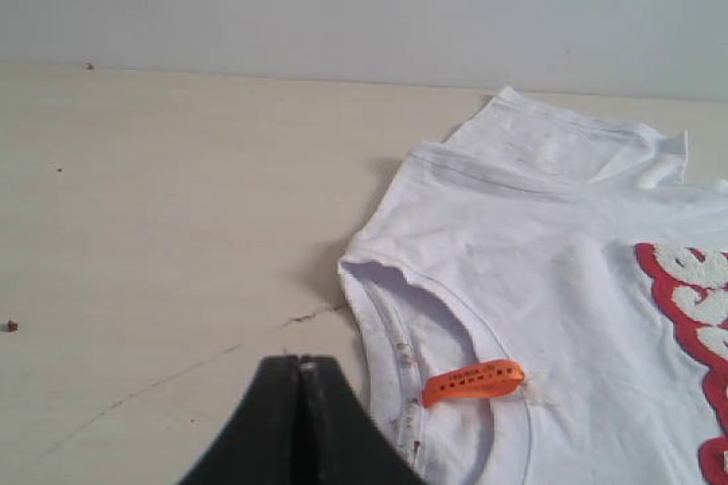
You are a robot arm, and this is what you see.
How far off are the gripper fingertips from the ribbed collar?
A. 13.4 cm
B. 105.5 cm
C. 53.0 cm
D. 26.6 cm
D
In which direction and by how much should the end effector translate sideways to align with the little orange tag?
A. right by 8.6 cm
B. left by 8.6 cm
A
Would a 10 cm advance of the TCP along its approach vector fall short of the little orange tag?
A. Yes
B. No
A
